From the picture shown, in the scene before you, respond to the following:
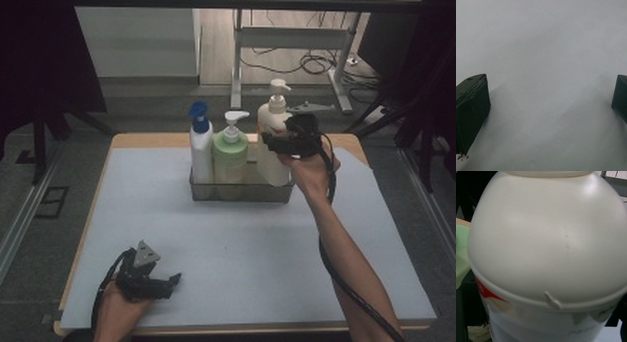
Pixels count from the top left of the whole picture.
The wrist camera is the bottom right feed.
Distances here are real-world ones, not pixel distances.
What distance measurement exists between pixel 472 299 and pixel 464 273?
57 millimetres

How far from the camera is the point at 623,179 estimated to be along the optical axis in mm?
1406

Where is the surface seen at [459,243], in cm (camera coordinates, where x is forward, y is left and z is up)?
(13.3, 7.5, 1.2)

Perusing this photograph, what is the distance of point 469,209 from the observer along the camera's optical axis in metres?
1.294

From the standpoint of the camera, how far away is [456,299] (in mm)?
64

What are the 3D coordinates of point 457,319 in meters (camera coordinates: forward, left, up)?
(0.054, 0.031, -0.024)

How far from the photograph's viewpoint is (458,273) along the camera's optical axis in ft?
0.393

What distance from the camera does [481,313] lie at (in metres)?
0.077

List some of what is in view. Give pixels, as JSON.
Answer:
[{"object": "cream bottle", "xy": [553, 242]}]

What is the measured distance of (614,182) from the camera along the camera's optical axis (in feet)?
4.683

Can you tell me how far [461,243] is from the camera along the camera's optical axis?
0.134 m

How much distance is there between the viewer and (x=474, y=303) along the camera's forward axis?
0.247 ft
